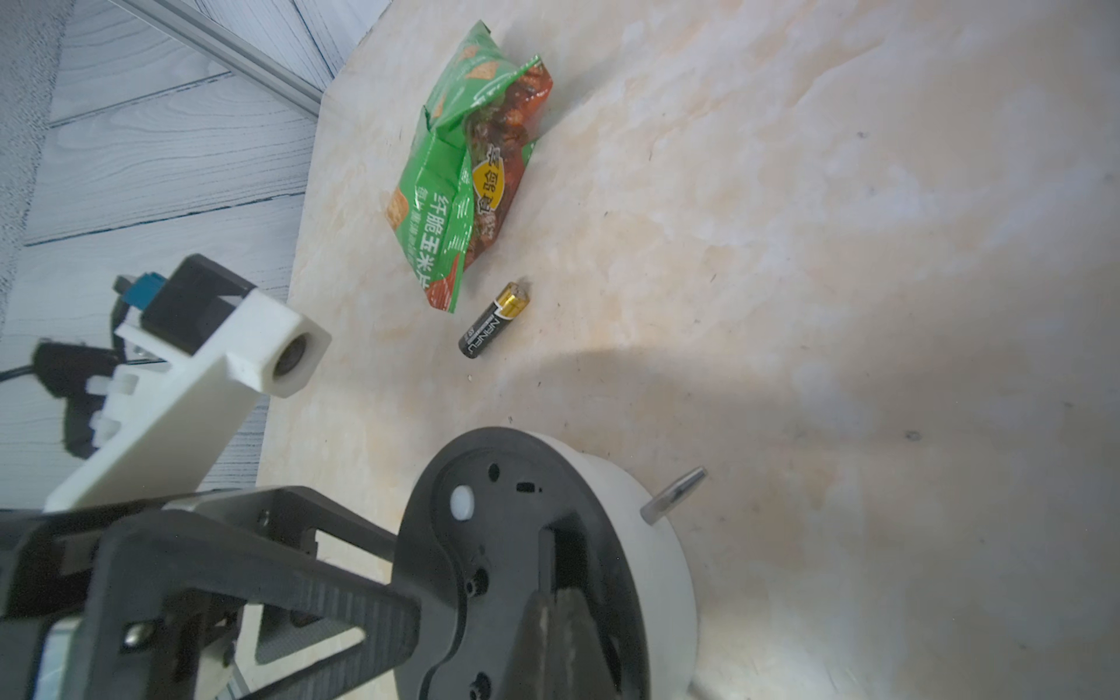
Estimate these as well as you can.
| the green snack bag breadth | 2.2 inches |
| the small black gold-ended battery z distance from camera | 8.2 inches |
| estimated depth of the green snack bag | 7.1 inches |
